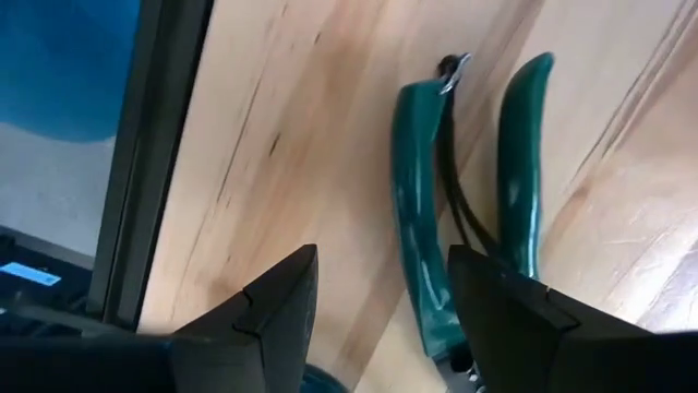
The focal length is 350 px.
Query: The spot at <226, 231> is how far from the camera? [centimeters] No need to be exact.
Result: 13 cm
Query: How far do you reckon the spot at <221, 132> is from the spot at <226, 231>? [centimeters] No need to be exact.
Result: 4 cm
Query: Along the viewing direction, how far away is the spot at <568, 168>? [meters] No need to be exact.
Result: 0.12 m
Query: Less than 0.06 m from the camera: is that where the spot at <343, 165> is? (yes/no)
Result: no
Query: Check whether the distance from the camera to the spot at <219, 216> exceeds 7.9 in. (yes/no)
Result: no
